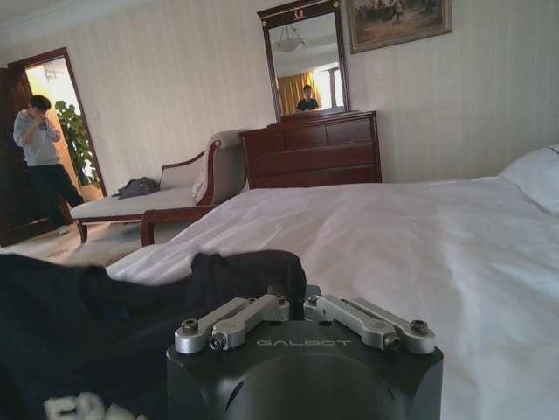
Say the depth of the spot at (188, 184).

It's 3.66 meters away.

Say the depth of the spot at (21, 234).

It's 4.01 meters away.

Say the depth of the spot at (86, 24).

It's 3.64 meters away.

